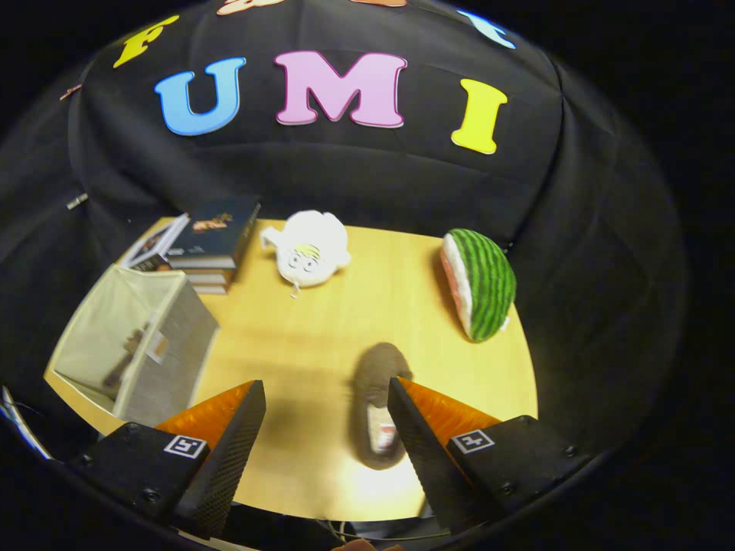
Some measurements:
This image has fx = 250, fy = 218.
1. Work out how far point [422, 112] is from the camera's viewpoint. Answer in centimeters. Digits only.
56.2
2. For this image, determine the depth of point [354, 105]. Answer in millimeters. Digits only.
545
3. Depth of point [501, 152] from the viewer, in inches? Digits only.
25.5
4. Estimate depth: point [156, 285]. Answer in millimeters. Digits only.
302
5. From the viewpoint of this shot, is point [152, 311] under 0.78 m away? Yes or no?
yes
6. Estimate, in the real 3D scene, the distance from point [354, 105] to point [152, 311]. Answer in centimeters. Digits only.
76.3
